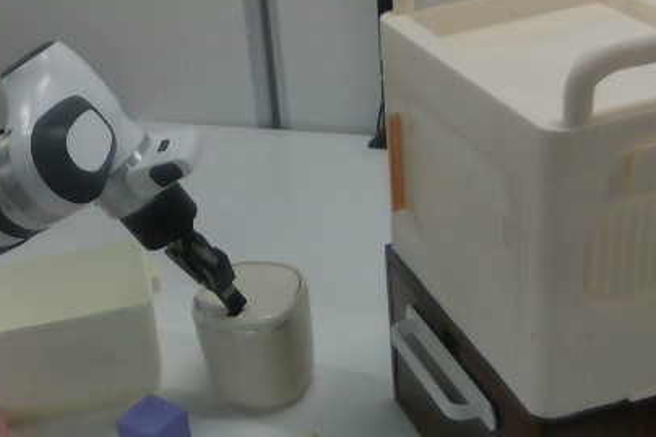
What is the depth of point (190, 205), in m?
1.050
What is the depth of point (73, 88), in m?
0.946
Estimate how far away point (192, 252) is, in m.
1.048
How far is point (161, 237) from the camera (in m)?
1.039
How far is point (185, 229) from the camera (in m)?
1.042
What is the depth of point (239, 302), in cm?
112.0
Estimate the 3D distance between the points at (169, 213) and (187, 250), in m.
0.046
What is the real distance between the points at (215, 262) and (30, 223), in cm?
20.4
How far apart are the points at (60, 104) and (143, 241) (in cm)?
18.2
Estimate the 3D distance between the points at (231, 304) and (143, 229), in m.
0.147
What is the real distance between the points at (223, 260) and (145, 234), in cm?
8.7
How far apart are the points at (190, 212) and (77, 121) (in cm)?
18.1
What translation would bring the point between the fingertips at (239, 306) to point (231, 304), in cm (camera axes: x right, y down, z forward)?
-0.9, -0.1, -1.3
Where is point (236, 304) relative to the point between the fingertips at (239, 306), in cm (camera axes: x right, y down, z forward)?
-0.4, -0.1, -1.8
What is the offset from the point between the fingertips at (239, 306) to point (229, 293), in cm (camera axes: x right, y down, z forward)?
-1.1, -1.4, -2.3
